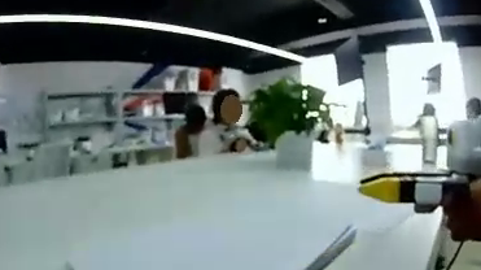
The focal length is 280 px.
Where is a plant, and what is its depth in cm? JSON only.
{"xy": [287, 105], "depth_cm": 90.8}
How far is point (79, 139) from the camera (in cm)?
461.9
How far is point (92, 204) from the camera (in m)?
0.561
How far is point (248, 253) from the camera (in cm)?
28.0
